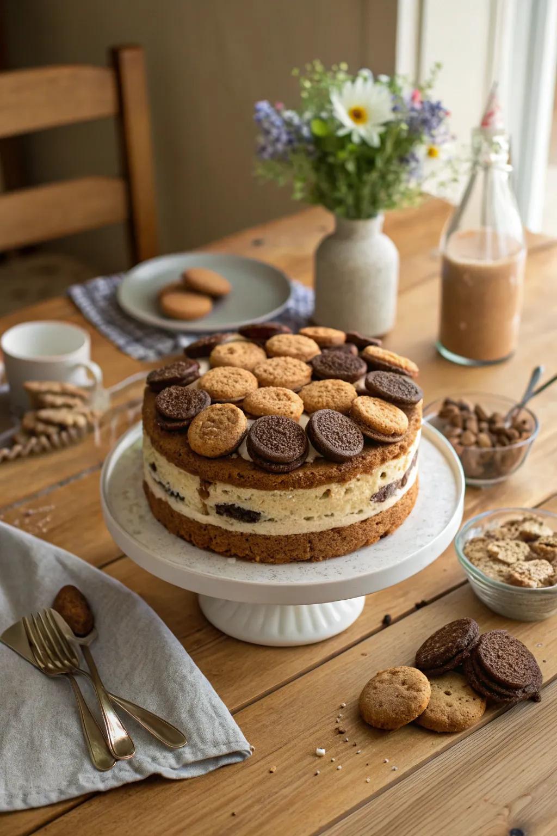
**how wide the flower bouquet at [355, 176] is? Roughly is fine.**
0.2 m

**Estimate the physical length of the gray ceramic plate at [228, 311] from the picture. Roughly is fine.**
0.2 m

**What's the biggest dimension of the flower bouquet at [355, 176]? Roughly is fine.**
0.3 m

